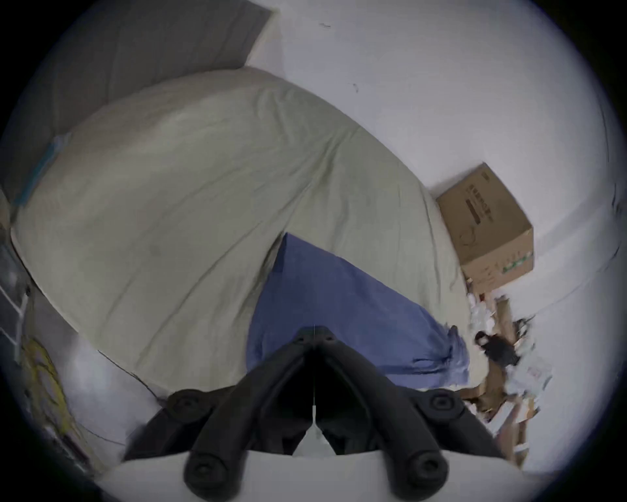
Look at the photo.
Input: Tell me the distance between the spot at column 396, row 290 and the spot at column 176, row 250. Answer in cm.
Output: Estimated: 34.9 centimetres.
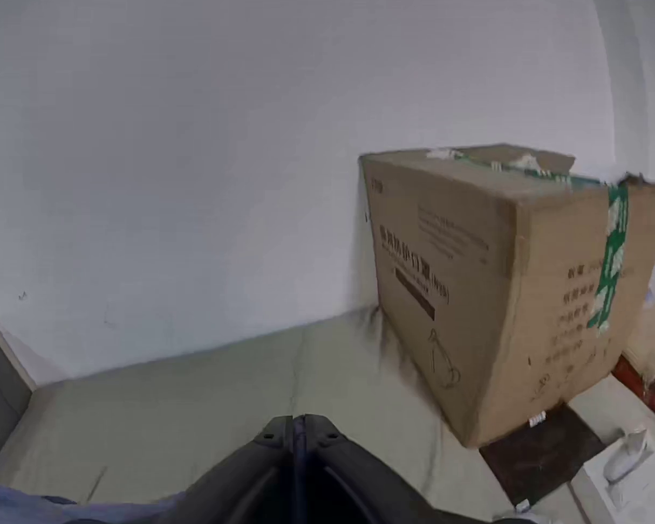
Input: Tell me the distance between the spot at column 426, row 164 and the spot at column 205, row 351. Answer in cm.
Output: Estimated: 86.0 centimetres.
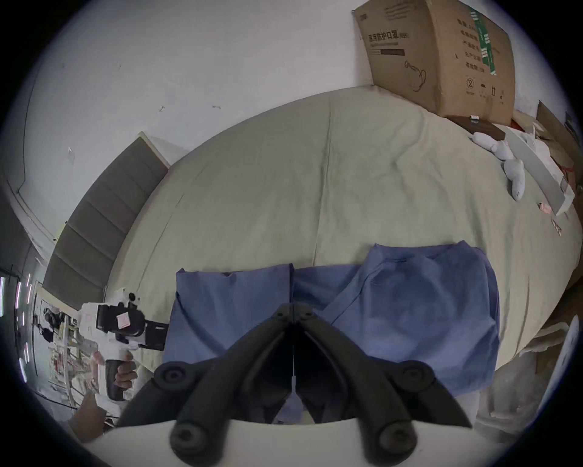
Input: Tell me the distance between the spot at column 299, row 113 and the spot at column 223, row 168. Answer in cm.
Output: Estimated: 38.5 centimetres.
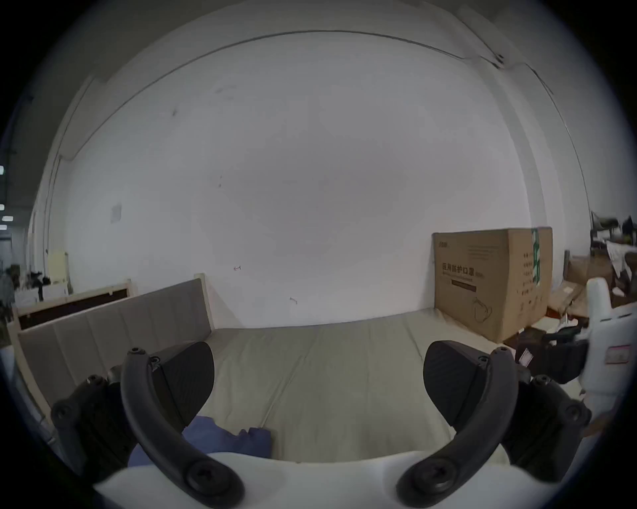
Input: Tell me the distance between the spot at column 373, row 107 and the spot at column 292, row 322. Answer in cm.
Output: Estimated: 153.5 centimetres.
